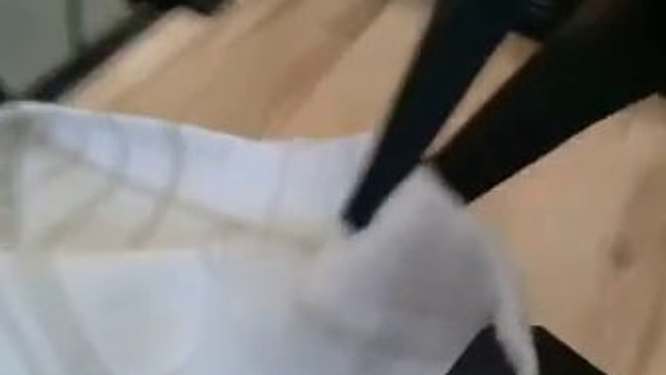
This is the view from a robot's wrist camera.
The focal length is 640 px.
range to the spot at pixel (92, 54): 14.7 in
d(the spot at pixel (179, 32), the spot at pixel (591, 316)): 10.9 in
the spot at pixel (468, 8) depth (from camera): 4.2 in
